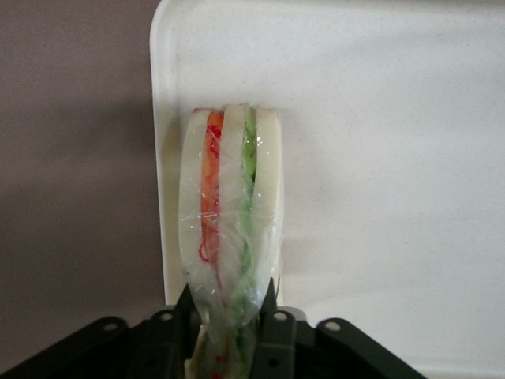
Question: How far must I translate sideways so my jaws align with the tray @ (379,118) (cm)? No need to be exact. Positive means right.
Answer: +9

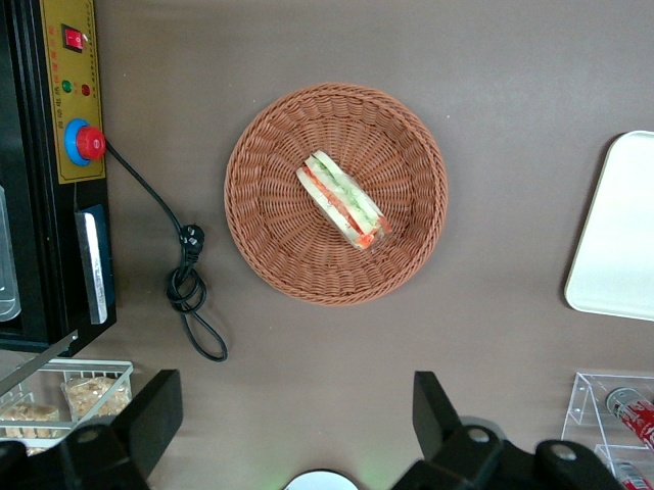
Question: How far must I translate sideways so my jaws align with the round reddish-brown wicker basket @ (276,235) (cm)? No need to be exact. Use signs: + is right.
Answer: -6

